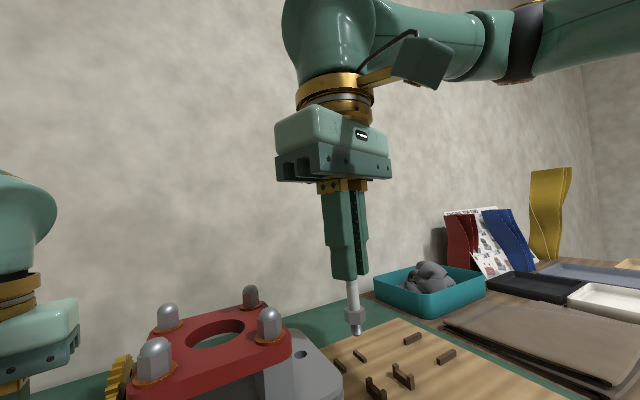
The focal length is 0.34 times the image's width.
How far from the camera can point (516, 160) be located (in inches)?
59.86

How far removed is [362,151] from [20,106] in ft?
2.52

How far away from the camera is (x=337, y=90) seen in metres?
0.18

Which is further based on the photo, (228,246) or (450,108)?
(450,108)

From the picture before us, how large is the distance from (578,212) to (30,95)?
314.1cm

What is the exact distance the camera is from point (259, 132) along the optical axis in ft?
2.46

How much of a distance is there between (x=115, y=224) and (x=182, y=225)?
0.459 ft

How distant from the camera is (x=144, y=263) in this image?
586mm

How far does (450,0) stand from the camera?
1312 mm

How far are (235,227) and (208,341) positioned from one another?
30.5cm

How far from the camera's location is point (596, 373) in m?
0.36

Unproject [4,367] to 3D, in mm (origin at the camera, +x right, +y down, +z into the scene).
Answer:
(-243, 129, 180)

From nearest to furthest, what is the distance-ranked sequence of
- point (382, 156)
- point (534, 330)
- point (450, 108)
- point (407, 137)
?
point (382, 156) < point (534, 330) < point (407, 137) < point (450, 108)

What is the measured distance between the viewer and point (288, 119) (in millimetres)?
171

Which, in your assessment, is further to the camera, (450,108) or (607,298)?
(450,108)

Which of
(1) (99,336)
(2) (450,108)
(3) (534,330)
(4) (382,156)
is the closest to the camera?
(4) (382,156)

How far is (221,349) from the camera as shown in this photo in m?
0.14

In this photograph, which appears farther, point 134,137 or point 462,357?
point 134,137

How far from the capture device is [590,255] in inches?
78.43

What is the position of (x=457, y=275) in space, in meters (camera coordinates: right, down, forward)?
(0.496, 0.273, 0.847)

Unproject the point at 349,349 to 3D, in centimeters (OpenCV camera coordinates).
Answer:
(6.4, 32.4, 50.9)

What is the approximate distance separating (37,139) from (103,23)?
32.6 centimetres

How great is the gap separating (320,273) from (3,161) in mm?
808
